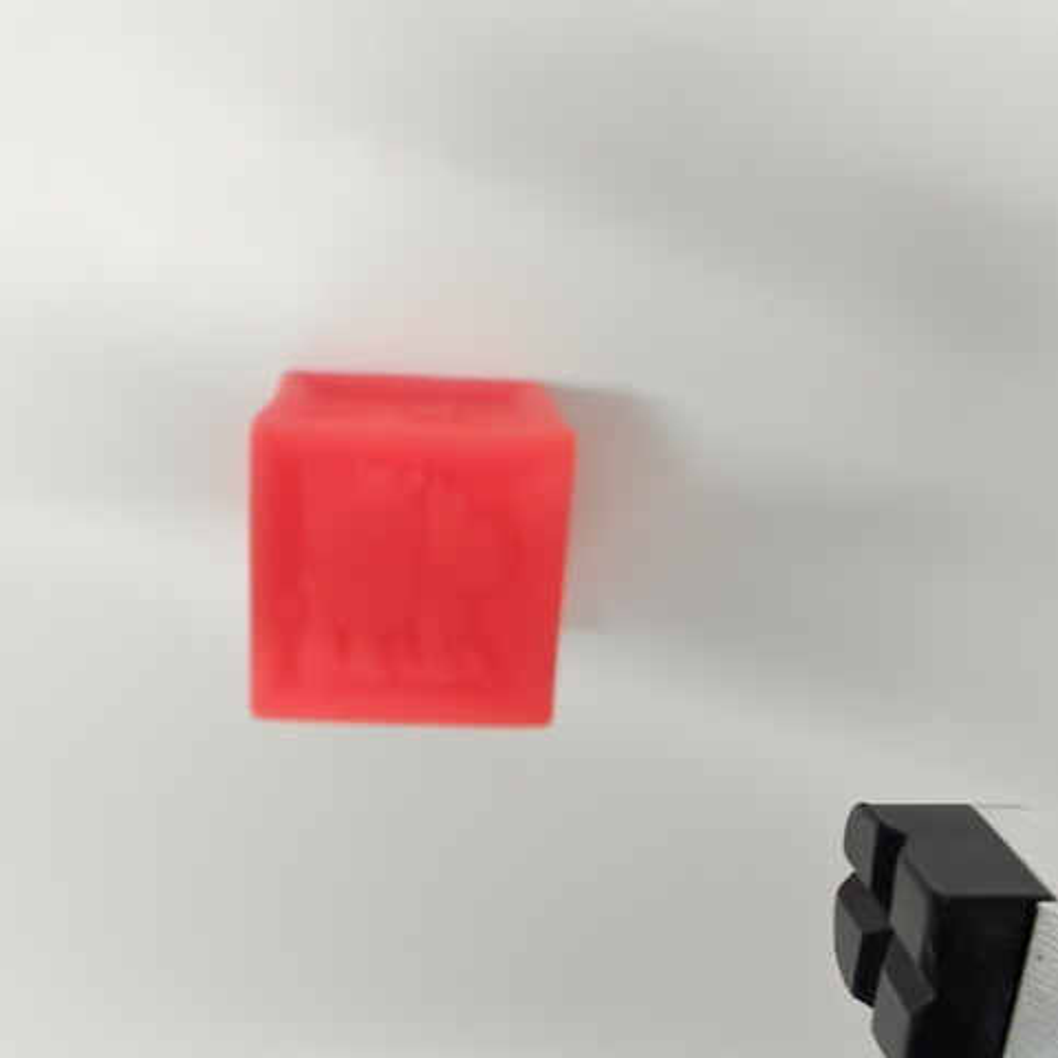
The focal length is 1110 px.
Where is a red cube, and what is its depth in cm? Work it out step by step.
Pixel: (411, 497)
Edge pixels: (252, 543), (562, 556)
Span in pixels = √((562 - 252)² + (556 - 543)²) = 310 px
Actual span ≈ 5.3 cm
Distance from the camera = focal length × actual span / span in pixels = 1110 × 5.3 / 310 = 19.0 cm
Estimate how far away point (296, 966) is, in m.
0.273
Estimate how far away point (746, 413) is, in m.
0.234
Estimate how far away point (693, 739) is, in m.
0.255
